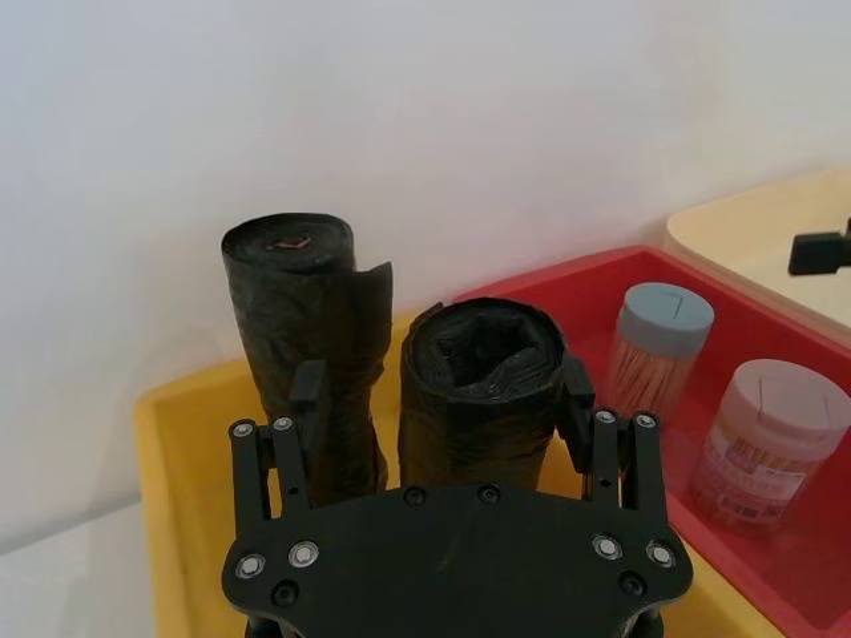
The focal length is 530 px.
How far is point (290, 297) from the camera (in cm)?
18.0
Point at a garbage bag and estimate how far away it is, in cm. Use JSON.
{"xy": [306, 306], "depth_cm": 18.2}
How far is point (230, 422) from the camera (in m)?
0.28
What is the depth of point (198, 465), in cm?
27.0
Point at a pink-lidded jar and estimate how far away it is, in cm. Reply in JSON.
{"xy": [785, 418], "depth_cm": 23.5}
